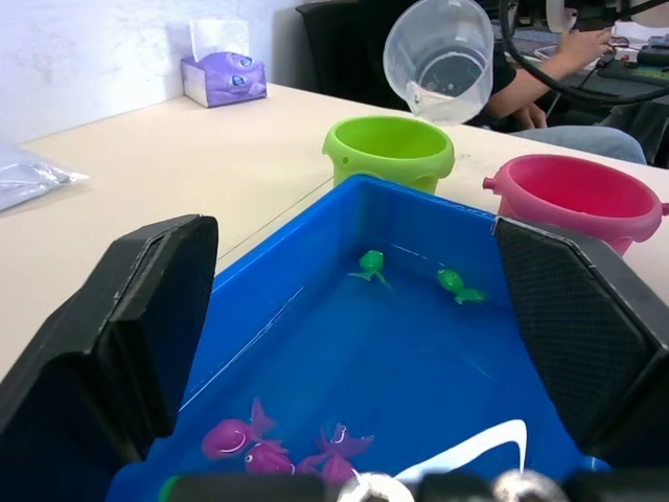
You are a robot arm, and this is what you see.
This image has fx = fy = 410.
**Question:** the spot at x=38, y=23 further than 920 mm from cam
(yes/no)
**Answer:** no

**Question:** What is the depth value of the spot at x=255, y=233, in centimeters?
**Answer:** 41.1 cm

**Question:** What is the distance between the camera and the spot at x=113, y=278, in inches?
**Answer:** 2.5 in

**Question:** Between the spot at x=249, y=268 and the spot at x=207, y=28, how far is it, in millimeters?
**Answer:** 683 mm

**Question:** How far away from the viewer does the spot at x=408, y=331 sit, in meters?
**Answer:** 0.294 m

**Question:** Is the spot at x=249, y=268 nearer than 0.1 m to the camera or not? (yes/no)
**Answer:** no

